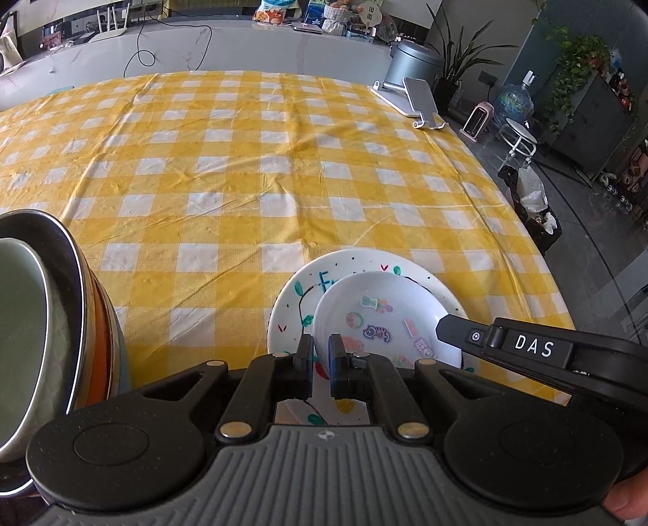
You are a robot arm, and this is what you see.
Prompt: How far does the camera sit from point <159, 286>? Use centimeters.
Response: Approx. 18.8 cm.

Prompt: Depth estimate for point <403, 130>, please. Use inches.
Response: Approx. 16.0 in.

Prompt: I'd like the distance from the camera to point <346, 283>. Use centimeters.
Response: Approx. 18.6 cm.

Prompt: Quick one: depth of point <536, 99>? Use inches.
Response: Approx. 67.2 in.

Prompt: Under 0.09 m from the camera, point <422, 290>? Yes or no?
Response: No.

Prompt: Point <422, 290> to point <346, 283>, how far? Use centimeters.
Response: Approx. 5.4 cm.

